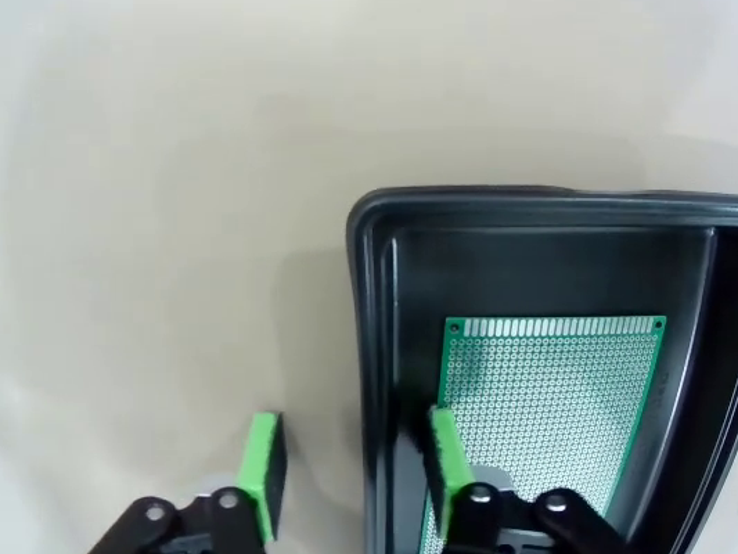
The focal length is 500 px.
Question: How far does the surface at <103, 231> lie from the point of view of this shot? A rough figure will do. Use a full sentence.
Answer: The z-distance from the camera to the surface at <103, 231> is 5 inches.

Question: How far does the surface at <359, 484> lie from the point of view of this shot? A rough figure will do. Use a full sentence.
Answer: The z-distance from the camera to the surface at <359, 484> is 7 inches.

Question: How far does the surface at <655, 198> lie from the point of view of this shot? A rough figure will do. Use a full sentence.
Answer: The z-distance from the camera to the surface at <655, 198> is 4 inches.

